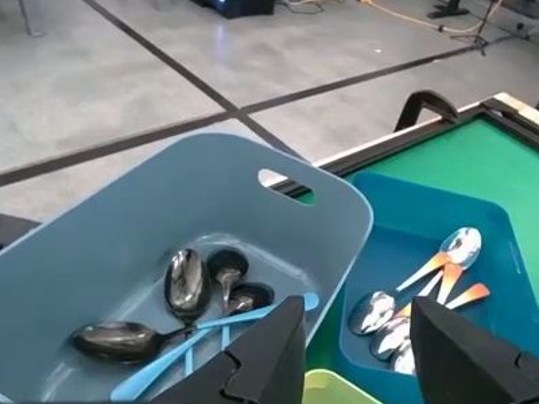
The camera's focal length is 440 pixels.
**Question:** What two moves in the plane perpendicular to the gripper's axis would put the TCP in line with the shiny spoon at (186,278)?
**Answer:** left 12.9 cm; down 11.0 cm

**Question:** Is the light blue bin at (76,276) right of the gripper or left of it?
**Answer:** left

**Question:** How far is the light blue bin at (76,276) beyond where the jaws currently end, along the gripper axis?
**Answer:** 18.9 cm

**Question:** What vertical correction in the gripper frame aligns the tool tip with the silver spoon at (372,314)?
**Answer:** down 16.0 cm

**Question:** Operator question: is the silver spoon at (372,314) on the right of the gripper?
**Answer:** yep

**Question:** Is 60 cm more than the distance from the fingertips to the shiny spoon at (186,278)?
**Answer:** yep

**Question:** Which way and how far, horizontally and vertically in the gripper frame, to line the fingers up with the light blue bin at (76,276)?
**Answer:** left 18.6 cm; down 7.7 cm

